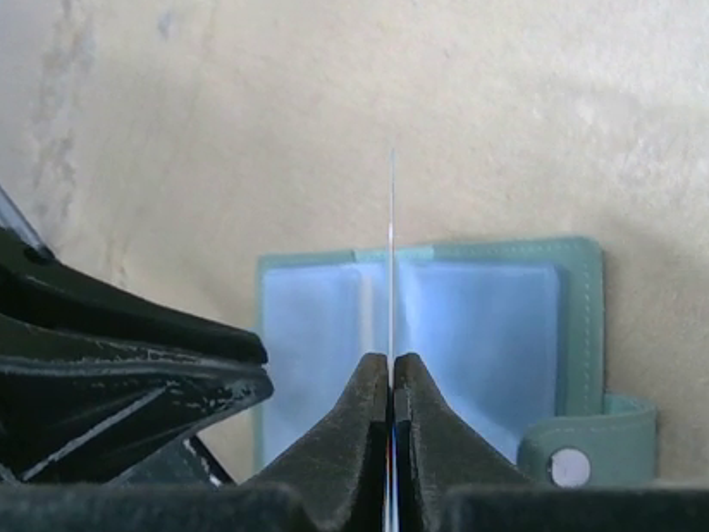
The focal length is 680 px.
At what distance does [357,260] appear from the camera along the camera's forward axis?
0.819ft

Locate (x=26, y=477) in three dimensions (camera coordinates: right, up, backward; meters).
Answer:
(-0.096, -0.062, -0.200)

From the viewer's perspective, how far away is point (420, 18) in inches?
9.11

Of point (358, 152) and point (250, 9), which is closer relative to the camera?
point (358, 152)

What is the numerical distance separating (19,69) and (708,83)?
0.55 metres

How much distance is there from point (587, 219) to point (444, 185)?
5.4 cm

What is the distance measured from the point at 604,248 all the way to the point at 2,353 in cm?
16.1

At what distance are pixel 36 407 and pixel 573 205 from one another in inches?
6.46

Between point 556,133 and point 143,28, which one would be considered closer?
point 556,133

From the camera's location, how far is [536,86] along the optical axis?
0.642 feet

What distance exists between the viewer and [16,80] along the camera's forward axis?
0.57 metres

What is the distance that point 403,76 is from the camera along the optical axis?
9.31 inches

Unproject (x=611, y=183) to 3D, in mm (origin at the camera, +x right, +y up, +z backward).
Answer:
(69, 22, -177)

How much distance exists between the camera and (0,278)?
0.658ft

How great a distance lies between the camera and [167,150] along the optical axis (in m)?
0.37

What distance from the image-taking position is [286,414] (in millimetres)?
278

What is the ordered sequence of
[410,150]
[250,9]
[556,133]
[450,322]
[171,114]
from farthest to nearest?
[171,114] > [250,9] > [410,150] > [450,322] > [556,133]

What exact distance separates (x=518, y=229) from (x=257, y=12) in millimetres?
174

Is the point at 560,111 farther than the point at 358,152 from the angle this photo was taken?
No

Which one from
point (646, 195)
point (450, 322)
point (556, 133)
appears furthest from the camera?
point (450, 322)

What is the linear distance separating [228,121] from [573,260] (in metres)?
0.20

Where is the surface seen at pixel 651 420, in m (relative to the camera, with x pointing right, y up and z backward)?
(0.073, -0.038, -0.159)

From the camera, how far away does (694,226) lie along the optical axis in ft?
0.52
